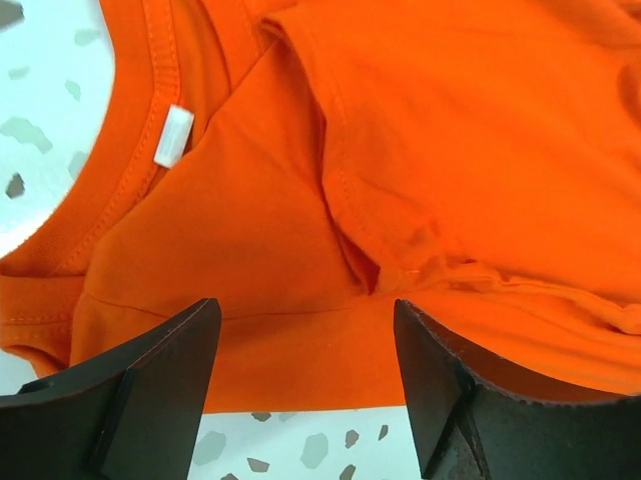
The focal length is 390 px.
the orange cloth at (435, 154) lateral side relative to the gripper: Right
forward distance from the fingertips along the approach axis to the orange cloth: 4.2 in
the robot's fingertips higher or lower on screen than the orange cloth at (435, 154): Lower
